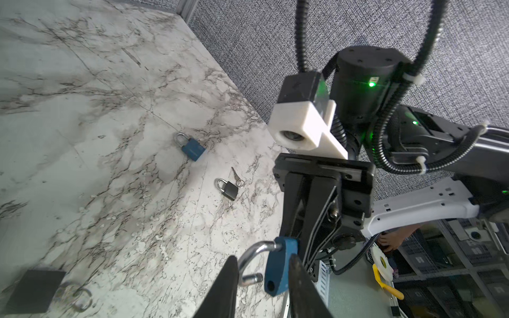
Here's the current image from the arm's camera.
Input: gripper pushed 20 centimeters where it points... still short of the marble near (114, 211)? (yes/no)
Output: No.
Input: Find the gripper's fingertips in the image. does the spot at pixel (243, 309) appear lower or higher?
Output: Lower.
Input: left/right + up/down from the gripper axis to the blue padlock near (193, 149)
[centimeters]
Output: left 13.4, down 5.1
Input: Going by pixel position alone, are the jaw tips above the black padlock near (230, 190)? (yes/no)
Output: No.
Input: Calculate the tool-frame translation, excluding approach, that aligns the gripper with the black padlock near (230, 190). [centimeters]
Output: left 6.3, down 13.2
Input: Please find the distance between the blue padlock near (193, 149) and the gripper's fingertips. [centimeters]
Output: 30.8
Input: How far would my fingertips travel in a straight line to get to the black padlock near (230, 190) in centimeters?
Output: 29.5
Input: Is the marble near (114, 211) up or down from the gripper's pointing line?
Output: down
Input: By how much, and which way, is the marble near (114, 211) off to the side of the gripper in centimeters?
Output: left 19.8
